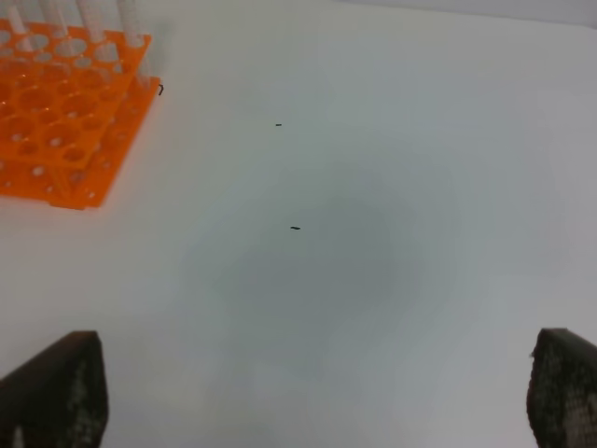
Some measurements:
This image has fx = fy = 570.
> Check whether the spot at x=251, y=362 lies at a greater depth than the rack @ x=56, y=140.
no
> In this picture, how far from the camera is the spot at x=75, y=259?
44cm
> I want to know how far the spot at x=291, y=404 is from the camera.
37cm
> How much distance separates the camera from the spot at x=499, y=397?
38cm
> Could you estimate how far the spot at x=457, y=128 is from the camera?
54cm
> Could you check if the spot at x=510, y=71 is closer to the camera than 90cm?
yes
